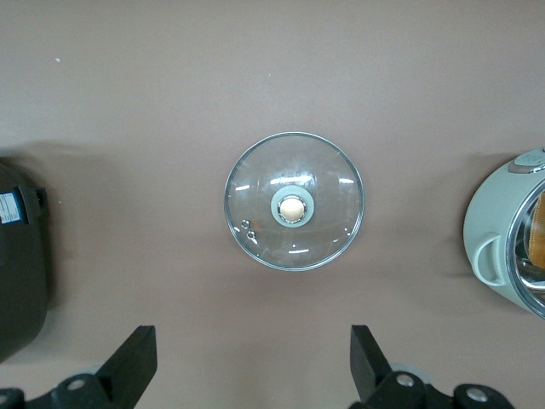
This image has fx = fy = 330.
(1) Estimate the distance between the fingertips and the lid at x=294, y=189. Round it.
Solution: about 0.40 meters
